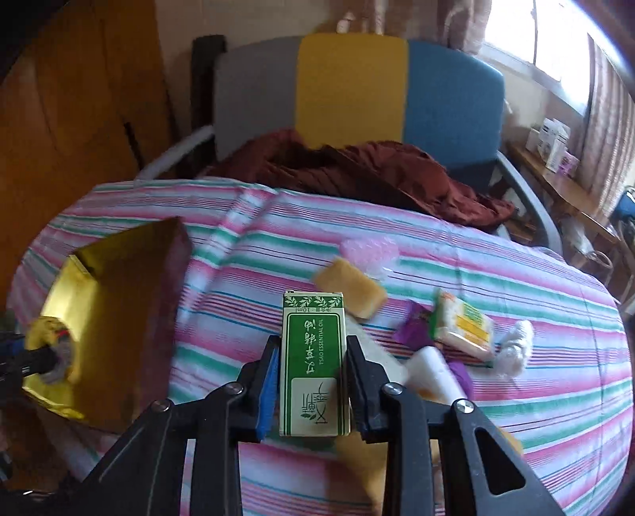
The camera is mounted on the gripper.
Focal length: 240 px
> Distance, the armchair @ (x=357, y=91) to the pink bubble packet @ (x=369, y=250)?
1: 493 mm 2: 351 mm 3: 694 mm
3
> Tell me which of the armchair @ (x=357, y=91) and the pink bubble packet @ (x=369, y=250) is more distant from the lens.
1: the pink bubble packet 2: the armchair
2
> Tell me if the white bar @ (x=435, y=373) is nearer to the camera than 80 mm.
1: Yes 2: No
2
